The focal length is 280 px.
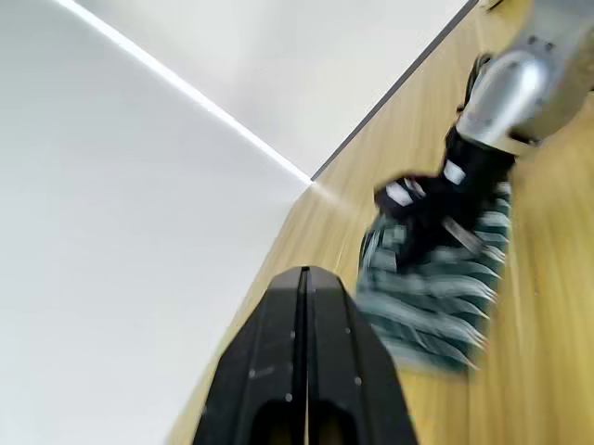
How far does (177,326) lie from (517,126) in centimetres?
70.0

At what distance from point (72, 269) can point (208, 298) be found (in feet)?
0.944

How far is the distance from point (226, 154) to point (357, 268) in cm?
67.3

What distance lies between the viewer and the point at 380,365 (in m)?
0.059

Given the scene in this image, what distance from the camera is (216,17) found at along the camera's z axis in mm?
745

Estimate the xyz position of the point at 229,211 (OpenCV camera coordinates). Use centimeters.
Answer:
(-21.3, -8.8, 83.4)

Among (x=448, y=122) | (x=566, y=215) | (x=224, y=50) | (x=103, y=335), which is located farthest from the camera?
(x=224, y=50)

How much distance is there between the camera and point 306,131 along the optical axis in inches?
36.06

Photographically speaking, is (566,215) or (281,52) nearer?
(566,215)

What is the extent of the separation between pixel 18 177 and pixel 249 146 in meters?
0.588

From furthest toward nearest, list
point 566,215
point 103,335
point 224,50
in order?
point 224,50
point 103,335
point 566,215

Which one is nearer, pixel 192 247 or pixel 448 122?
pixel 448 122

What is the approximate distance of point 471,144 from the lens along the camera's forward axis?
23.9 centimetres

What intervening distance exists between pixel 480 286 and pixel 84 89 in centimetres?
98.5

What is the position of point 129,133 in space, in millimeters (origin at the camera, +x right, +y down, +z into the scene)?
(-463, -290, 759)

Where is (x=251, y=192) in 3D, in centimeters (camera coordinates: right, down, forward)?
(-15.8, -15.7, 89.6)

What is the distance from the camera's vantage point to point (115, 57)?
0.817 m

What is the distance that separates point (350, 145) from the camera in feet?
2.840

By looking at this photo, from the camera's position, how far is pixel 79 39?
781 millimetres

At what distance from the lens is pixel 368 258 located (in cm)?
36.5

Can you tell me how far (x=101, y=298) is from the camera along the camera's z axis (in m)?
0.603

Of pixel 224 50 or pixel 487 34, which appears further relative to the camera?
pixel 224 50

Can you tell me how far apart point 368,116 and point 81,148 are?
764 millimetres
